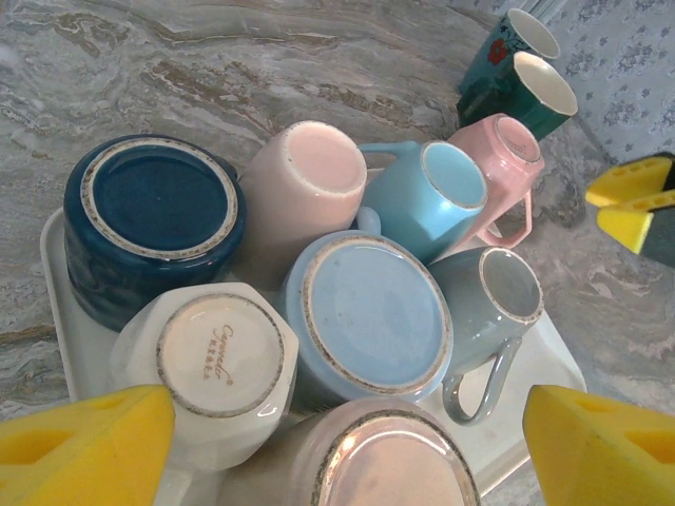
farther one between the pale pink mug at (390, 475) and the spot at pixel (270, 205):
The spot at pixel (270, 205).
the spot at pixel (471, 91) or the spot at pixel (196, 152) farther away:
The spot at pixel (471, 91).
farther from camera (the spot at pixel (187, 105) vs the spot at pixel (443, 151)):
The spot at pixel (187, 105).
estimated depth of the spot at pixel (435, 275):
10.9 inches.
the spot at pixel (387, 487) distance from viewpoint:
5.9 inches.
est. distance the spot at pixel (435, 275) to the pale pink mug at (390, 475):
5.8 inches.
